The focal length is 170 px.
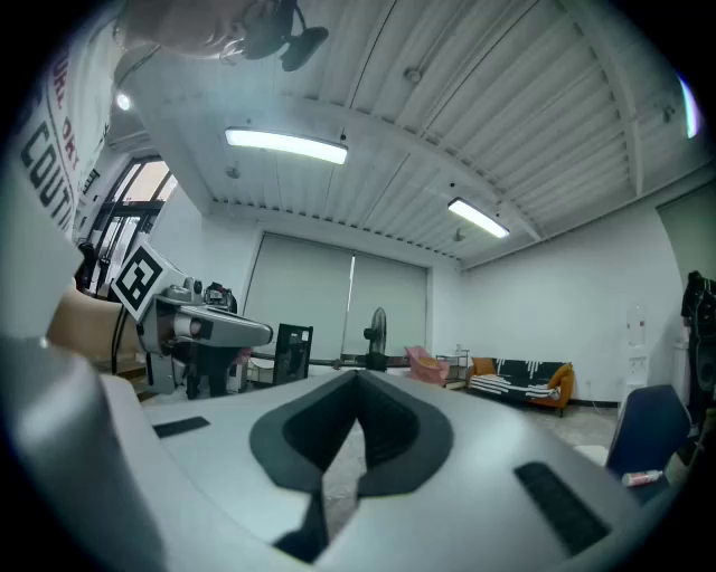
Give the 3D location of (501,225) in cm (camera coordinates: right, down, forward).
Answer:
(205.2, -89.5, 191.4)

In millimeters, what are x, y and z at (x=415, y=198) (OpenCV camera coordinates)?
(829, -1301, 2226)

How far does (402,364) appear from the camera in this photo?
10.936ft

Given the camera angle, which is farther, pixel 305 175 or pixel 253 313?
pixel 253 313

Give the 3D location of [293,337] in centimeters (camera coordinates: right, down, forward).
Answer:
(-74.0, 57.8, 180.6)

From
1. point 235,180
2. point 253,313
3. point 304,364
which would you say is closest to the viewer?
point 304,364

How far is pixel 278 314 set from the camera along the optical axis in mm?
2786

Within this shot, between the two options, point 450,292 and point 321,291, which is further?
point 450,292

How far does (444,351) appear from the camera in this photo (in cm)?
336.1

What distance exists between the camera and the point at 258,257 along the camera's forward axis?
286.9 cm

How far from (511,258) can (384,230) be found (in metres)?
2.754

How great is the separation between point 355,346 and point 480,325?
9.216ft

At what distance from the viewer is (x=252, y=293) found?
2708 mm

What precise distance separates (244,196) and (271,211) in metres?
0.563

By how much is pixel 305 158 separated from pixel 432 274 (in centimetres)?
329.2

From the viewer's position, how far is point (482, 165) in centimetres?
145.3

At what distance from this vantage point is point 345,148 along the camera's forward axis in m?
1.314

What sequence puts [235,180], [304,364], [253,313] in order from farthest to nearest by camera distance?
[253,313] > [235,180] > [304,364]

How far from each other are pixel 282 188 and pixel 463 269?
14.173 feet

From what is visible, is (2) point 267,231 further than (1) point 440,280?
No

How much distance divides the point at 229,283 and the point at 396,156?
310.3 cm

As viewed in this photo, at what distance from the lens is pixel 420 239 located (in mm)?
3323

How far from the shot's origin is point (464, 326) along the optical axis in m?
3.655
